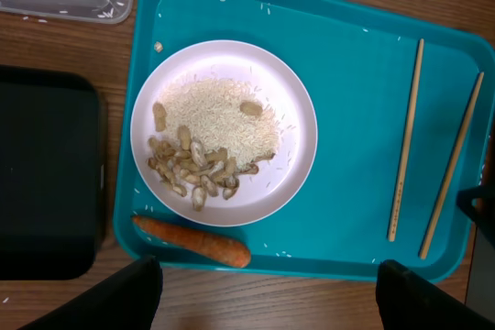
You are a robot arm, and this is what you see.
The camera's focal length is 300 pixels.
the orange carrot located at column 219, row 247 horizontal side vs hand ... left
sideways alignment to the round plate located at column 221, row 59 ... left 5 cm
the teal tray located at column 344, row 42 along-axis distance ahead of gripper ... 29 cm
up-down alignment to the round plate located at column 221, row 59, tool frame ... up 4 cm
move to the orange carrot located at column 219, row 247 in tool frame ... left 5 cm, down 14 cm, forward 16 cm
